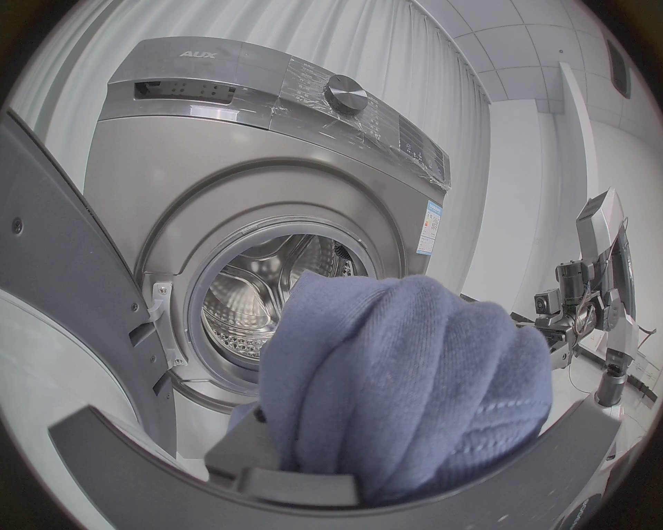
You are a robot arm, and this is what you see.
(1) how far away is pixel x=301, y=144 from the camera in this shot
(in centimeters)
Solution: 18.1 cm
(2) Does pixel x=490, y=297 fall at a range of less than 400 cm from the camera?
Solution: Yes
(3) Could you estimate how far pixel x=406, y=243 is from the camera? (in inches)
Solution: 12.5 in
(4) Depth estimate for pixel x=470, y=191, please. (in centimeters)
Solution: 149.7 cm
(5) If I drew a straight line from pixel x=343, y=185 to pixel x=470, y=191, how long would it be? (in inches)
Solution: 79.7 in
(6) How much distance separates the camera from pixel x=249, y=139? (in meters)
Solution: 0.154 m
